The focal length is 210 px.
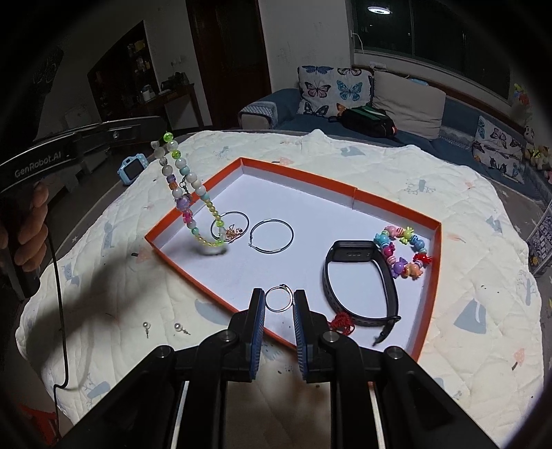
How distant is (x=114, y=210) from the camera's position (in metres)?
0.34

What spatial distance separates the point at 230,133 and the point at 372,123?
1.11 metres

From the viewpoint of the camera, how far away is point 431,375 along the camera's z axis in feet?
0.38

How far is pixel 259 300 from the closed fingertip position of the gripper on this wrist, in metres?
0.02

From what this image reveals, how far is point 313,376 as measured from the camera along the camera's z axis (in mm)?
66

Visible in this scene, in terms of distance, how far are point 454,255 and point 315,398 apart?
0.715 ft

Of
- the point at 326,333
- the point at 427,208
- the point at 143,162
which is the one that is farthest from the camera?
the point at 143,162

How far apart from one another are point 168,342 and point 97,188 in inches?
126.86

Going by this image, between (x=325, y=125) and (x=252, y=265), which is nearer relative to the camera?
(x=252, y=265)

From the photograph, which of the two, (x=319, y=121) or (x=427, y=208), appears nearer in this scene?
(x=427, y=208)

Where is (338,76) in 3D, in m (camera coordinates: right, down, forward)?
(0.484, -1.280, 1.265)

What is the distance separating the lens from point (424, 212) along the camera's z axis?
23.8 cm

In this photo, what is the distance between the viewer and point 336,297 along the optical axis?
0.548 feet

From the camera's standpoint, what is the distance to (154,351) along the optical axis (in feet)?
0.21

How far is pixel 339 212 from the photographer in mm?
255

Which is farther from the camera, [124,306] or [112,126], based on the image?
[124,306]

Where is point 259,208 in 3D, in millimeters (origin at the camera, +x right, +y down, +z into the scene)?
(-23, -39, 273)

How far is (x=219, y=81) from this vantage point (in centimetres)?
187.6

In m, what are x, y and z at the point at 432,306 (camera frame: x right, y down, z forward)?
(0.131, 0.057, 0.136)

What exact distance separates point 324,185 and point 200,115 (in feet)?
9.06

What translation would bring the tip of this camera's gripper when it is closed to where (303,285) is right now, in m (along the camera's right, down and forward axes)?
(0.024, 0.008, 0.067)

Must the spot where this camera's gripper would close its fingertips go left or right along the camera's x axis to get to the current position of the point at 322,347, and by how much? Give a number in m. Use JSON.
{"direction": "right", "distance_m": 0.017}

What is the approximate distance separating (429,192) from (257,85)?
2217 mm

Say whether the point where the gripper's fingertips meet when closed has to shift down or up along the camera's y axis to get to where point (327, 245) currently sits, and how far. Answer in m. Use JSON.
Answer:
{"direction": "up", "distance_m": 0.029}

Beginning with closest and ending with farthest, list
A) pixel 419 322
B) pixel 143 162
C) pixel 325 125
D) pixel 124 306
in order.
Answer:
pixel 419 322
pixel 124 306
pixel 143 162
pixel 325 125

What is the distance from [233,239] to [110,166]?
3.80 m

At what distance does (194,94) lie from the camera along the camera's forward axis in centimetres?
205.4
